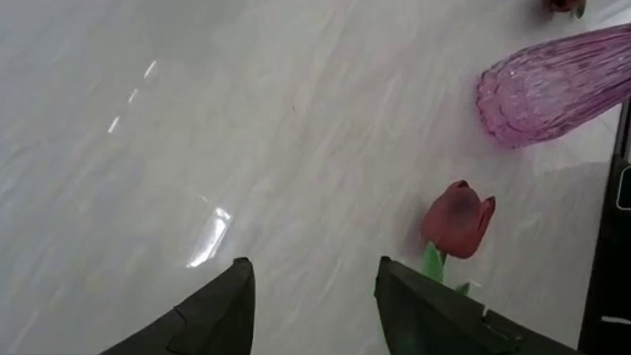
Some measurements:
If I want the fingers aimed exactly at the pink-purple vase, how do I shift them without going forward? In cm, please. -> 17.2 centimeters right / 5.0 centimeters up
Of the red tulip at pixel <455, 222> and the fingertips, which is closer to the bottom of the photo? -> the fingertips
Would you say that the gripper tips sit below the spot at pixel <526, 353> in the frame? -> no
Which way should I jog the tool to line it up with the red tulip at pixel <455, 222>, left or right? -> right
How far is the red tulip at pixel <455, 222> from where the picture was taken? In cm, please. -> about 23.8 centimeters
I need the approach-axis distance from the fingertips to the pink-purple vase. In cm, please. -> about 16.2 centimeters
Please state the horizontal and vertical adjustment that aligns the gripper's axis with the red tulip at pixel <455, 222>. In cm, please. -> 9.4 centimeters right / 3.4 centimeters down
